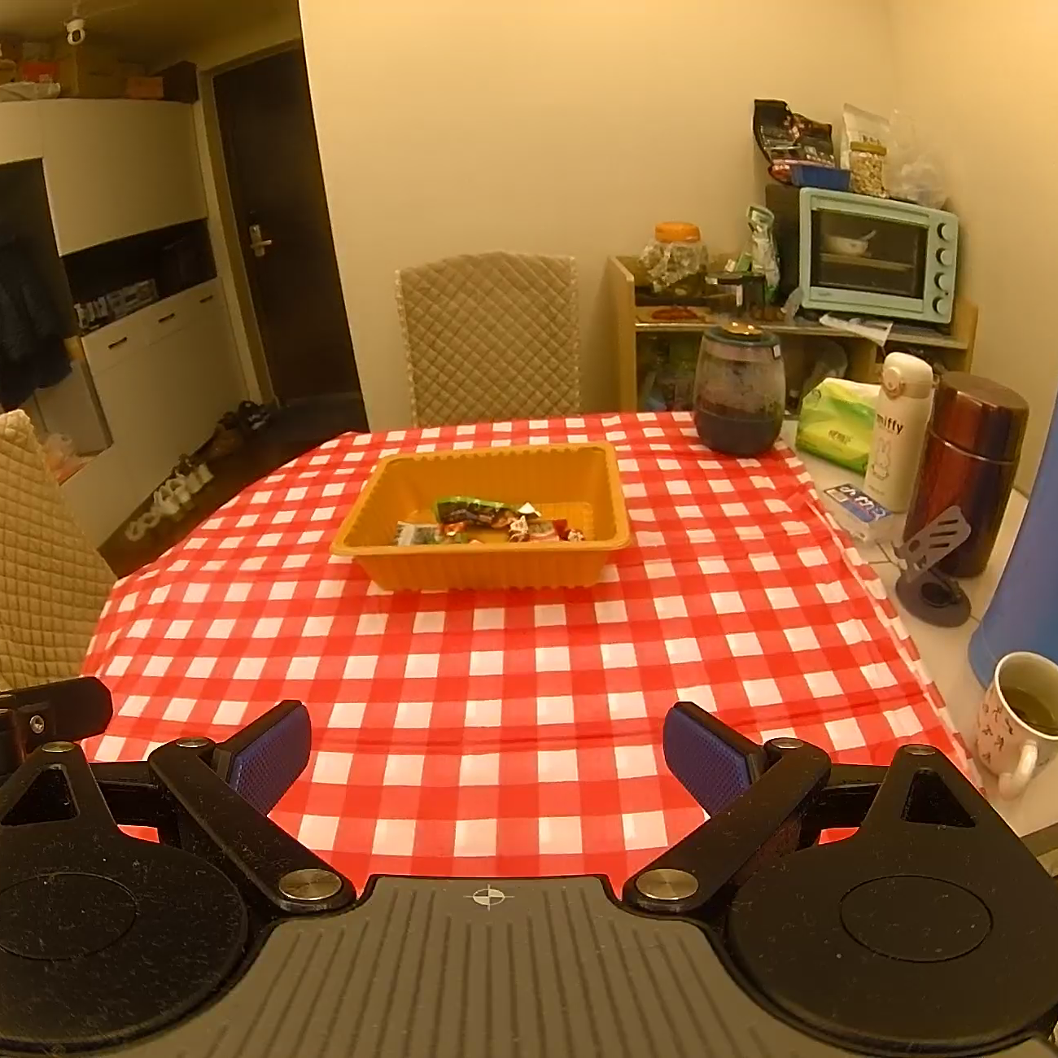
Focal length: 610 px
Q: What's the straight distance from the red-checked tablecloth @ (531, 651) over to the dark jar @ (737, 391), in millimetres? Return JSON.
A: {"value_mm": 465}
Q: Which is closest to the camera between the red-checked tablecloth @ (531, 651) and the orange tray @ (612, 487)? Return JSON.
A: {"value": "red-checked tablecloth"}
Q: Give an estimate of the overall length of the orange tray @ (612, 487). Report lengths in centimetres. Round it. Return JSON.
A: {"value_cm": 28}
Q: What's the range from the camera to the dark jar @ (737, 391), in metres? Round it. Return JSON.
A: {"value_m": 0.73}
